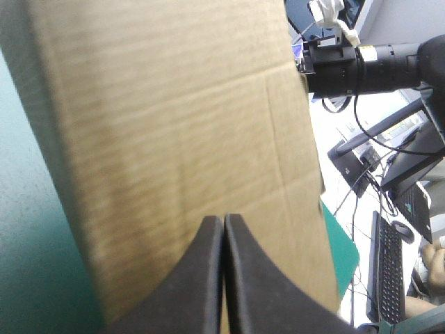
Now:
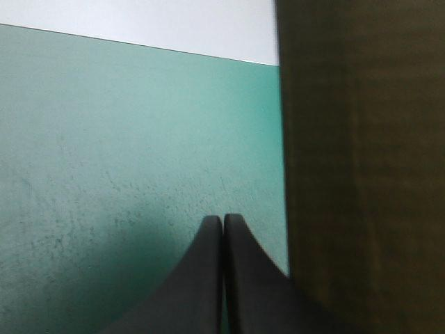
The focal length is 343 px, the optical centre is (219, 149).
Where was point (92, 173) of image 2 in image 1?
out of view
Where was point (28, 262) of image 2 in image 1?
out of view
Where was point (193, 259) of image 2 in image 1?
on the gripper
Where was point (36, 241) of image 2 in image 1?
out of view
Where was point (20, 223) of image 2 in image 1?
out of view
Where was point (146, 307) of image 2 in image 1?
on the gripper
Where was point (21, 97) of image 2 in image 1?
out of view
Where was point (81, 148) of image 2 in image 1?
out of view
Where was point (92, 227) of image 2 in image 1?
out of view
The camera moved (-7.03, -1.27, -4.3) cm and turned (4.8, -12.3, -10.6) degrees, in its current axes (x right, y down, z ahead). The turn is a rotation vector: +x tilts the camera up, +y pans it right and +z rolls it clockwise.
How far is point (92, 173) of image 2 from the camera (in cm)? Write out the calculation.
Match in image 1: out of view, so can't triangulate
Depth ≈ 47.2 cm
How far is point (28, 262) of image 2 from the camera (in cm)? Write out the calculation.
Match in image 1: out of view, so can't triangulate
Depth ≈ 37.9 cm
